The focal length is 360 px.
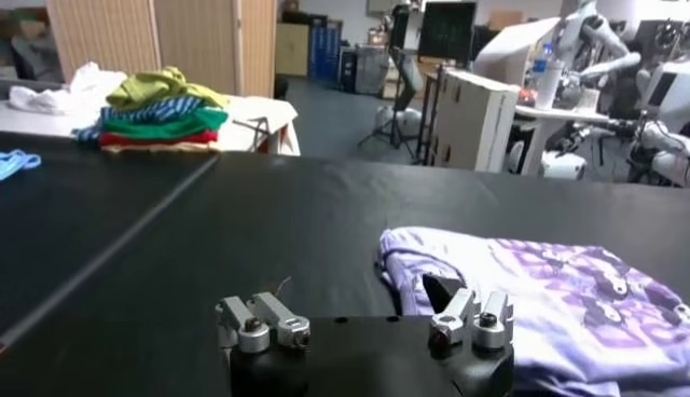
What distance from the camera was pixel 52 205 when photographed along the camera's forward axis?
1.637 ft

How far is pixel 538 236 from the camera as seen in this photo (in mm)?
504

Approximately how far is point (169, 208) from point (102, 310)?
0.689ft

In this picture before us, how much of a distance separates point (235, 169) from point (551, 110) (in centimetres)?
141.4

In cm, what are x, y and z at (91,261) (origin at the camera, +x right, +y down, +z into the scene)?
(-28.2, 6.4, 39.2)

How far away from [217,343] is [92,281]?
0.17 m

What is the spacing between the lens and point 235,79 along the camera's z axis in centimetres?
219.6

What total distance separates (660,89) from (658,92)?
0.02 m

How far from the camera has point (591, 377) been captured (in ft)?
0.87

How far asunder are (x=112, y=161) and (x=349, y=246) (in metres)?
0.51

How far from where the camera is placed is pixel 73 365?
0.27 m

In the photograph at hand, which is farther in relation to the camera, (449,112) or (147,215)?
(449,112)

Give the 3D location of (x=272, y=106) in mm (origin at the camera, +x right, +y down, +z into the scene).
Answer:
(-245, -329, 1195)

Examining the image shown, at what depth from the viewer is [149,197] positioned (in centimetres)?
54.1

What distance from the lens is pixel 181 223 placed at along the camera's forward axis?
18.83 inches

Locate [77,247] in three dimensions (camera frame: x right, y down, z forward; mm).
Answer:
(-314, 51, 413)

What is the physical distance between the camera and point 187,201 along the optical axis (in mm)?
538

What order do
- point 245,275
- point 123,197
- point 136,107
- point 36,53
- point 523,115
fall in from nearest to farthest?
1. point 245,275
2. point 123,197
3. point 136,107
4. point 523,115
5. point 36,53

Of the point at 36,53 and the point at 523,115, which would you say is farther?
the point at 36,53

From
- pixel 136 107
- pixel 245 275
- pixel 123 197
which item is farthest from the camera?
pixel 136 107

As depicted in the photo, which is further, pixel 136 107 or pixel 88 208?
pixel 136 107

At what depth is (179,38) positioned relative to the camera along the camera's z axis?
210.3cm

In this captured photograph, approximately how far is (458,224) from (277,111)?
0.80 meters
